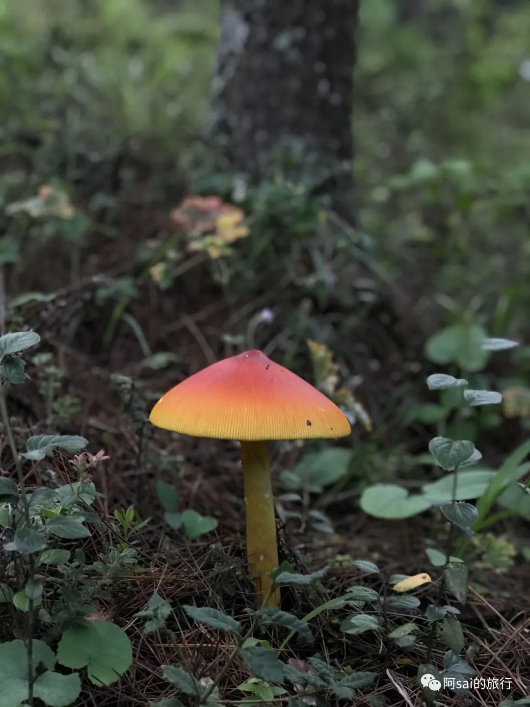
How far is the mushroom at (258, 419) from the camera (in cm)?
32.0
